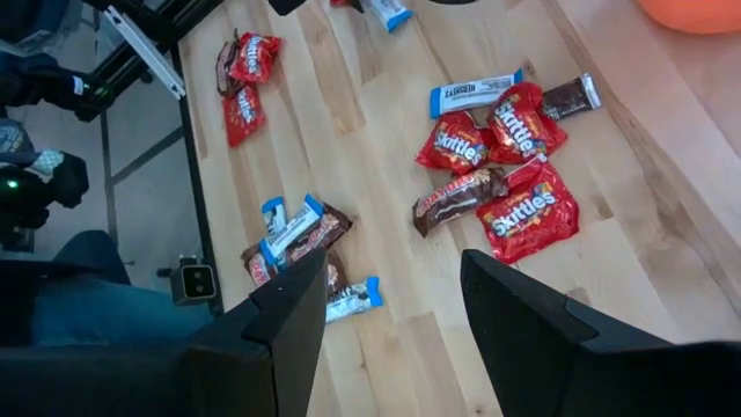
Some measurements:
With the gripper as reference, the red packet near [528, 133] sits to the right.
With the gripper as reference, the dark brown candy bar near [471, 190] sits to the right.
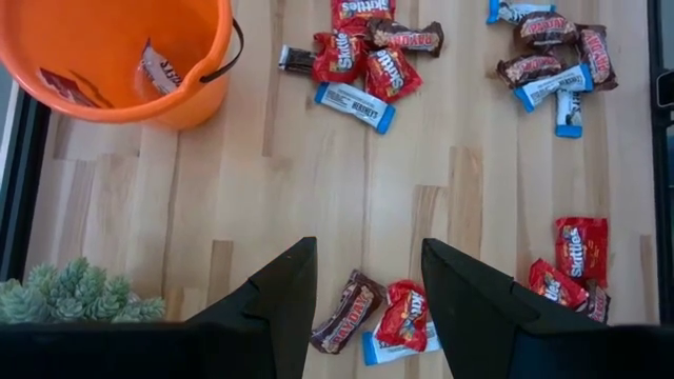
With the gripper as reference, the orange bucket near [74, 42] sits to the left.
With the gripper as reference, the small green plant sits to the left.
